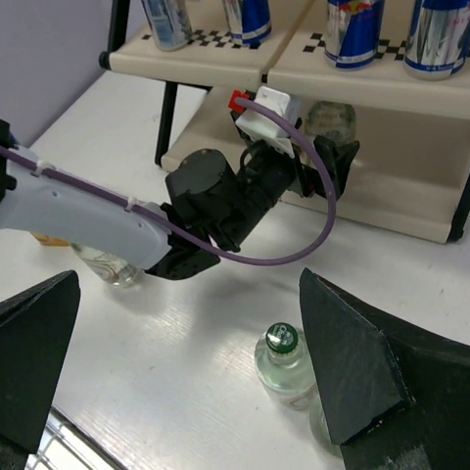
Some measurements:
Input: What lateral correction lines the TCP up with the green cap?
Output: 72 mm right
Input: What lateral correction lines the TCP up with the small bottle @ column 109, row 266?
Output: 125 mm left
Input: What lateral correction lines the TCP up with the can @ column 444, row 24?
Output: 207 mm right
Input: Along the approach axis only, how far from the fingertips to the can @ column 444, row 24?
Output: 258 mm
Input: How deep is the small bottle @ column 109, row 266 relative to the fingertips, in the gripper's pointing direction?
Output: 228 mm
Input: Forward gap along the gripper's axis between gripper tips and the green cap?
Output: 58 mm
